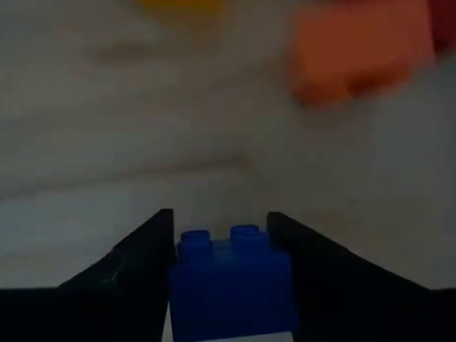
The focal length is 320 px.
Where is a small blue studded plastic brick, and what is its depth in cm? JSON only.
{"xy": [231, 275], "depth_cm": 7.7}
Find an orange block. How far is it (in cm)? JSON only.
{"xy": [362, 44], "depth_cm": 8.3}
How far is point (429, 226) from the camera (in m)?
0.112
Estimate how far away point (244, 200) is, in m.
0.123
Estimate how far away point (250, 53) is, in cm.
11.8
